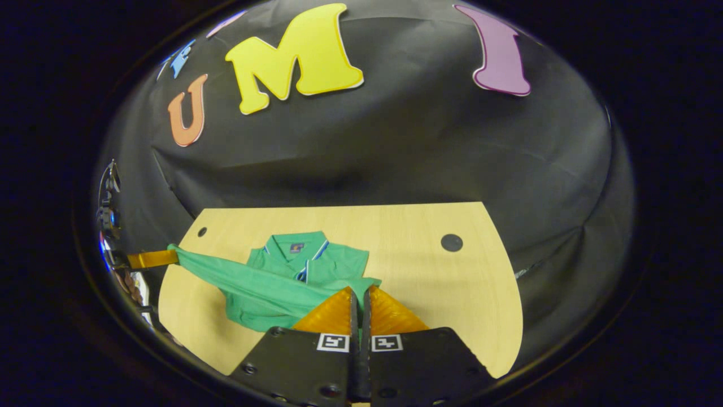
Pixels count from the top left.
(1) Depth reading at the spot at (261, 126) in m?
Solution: 0.367 m or so.
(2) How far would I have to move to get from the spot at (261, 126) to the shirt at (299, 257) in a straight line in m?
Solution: Approximately 0.386 m.
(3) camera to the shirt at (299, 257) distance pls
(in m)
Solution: Around 0.391 m.
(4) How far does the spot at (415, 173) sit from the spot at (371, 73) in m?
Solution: Roughly 0.290 m in a straight line.
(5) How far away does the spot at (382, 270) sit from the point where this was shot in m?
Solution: Estimated at 0.357 m.
